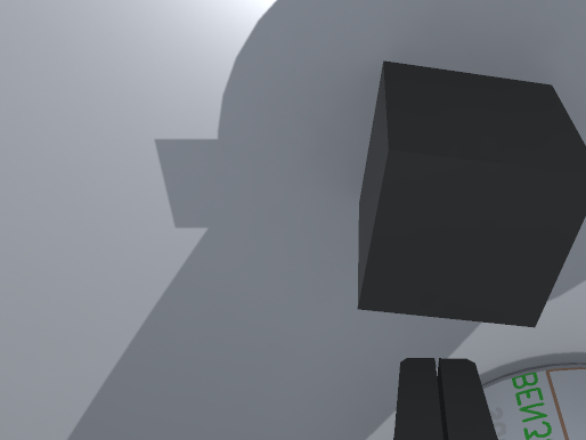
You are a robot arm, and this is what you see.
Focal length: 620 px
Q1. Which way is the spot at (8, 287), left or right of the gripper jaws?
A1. left

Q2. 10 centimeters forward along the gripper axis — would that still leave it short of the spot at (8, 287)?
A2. no

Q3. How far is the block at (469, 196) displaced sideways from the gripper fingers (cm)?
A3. 0.4 to the right

